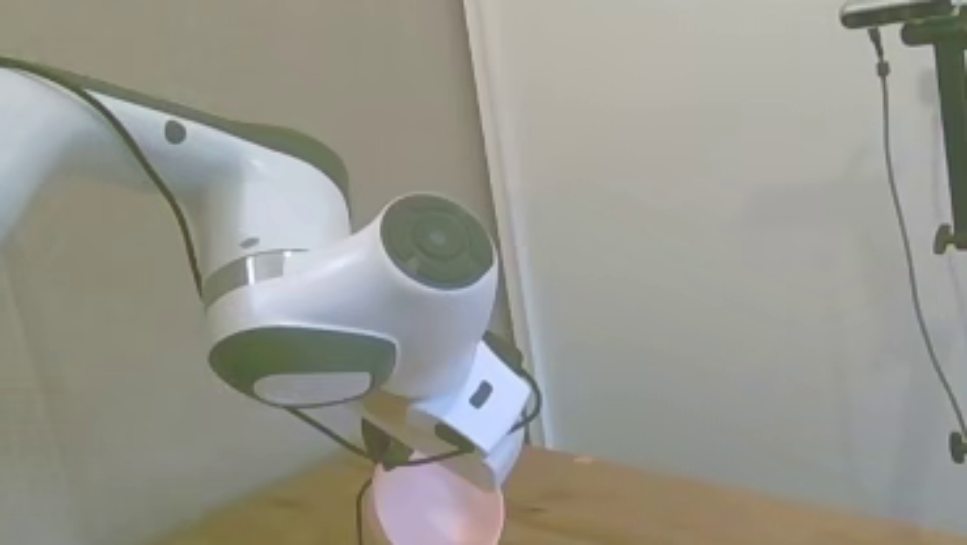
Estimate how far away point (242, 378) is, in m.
0.60
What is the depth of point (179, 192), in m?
0.64
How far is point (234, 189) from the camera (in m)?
0.63
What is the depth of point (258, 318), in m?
0.59
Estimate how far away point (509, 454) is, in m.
0.76
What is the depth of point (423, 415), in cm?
70.5
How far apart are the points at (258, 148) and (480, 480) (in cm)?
30.1
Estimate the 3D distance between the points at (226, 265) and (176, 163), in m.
0.07
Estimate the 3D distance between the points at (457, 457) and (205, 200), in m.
0.27
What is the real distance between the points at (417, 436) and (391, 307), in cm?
20.8
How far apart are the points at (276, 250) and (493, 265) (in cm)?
12.9
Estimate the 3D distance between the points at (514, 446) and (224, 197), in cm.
27.3
